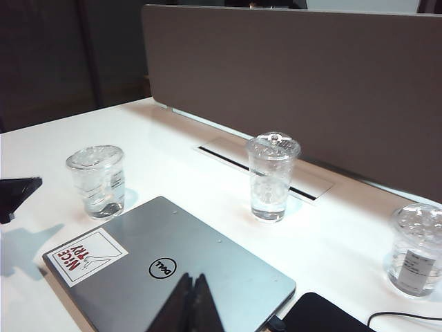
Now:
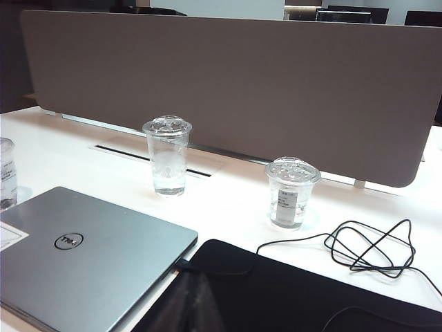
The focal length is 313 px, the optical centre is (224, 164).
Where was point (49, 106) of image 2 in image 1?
[161, 100]
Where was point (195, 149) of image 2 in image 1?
[300, 159]
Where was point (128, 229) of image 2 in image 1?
[220, 263]
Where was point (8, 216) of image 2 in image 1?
[113, 227]
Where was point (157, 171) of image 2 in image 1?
[256, 194]
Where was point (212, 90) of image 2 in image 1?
[327, 98]
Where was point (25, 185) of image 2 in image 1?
[133, 188]
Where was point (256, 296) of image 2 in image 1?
out of view
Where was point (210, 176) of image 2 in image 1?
[315, 199]
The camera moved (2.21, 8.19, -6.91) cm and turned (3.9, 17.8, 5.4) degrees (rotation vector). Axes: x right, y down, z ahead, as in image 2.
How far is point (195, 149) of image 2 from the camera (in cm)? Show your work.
Match in image 1: (300, 159)
Lens distortion: small
Without the rotation = (300, 159) rotated by (-3.9, -17.8, -5.4) degrees = (202, 178)
Shift in y = 178 - 149 = 29 px
Pixels from centre = 178 - 164 = 14 px
Depth = (focal length * move down - pixels from centre * move ahead) / shift = (313 * 8.19 - 14 * (-6.91)) / 29 = (2563.47 - (-96.74)) / 29 = 2660.21 / 29 = 91.7 cm
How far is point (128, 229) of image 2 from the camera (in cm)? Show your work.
Match in image 1: (220, 263)
Lens distortion: small
Without the rotation = (220, 263) rotated by (-3.9, -17.8, -5.4) degrees = (129, 298)
Shift in y = 298 - 229 = 69 px
Pixels from centre = 298 - 164 = 134 px
Depth = (focal length * move down - pixels from centre * move ahead) / shift = (313 * 8.19 - 134 * (-6.91)) / 69 = (2563.47 - (-925.94)) / 69 = 3489.41 / 69 = 50.6 cm
